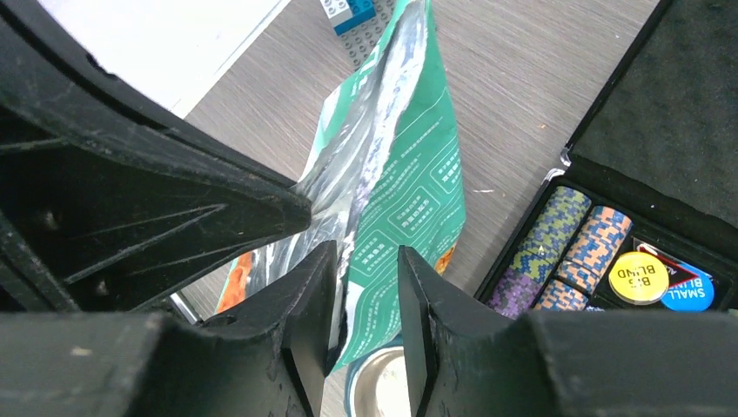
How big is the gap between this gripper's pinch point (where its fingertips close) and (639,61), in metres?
0.317

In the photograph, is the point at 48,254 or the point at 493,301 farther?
the point at 493,301

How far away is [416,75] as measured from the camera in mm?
126

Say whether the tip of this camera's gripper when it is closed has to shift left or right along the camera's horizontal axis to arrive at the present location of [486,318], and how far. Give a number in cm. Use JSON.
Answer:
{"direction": "right", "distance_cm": 2.7}

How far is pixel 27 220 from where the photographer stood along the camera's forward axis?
92 mm

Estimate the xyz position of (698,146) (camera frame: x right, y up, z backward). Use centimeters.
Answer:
(29.2, 5.7, -33.3)

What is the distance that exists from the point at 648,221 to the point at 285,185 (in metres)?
0.396

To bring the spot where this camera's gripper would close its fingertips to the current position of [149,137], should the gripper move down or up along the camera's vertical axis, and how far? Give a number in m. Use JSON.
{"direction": "up", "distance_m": 0.036}

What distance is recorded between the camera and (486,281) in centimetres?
40.7

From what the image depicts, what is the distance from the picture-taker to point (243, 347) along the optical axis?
0.152 feet

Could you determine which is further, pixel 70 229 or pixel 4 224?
pixel 70 229

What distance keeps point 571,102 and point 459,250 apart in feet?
0.752

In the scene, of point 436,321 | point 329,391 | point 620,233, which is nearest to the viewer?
point 436,321

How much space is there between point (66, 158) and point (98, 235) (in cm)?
2.7

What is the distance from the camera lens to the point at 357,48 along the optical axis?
0.538 metres

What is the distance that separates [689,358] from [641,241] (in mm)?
444

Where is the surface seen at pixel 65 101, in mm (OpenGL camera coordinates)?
(-66, 24, -81)

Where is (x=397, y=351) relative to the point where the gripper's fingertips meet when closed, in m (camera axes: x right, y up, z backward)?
(0.030, -0.127, -0.230)

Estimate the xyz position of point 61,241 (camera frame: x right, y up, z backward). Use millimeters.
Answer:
(-85, -9, -102)

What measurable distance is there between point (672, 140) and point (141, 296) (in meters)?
0.424

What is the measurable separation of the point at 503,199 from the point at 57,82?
437mm

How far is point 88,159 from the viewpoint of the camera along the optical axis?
0.308 ft

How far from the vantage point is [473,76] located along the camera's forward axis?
49.6 cm

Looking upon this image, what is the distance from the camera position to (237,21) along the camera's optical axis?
25.39 inches

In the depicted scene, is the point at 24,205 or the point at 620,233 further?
the point at 620,233

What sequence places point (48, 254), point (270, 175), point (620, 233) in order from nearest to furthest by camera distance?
point (48, 254) → point (270, 175) → point (620, 233)

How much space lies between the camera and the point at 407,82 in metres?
0.126
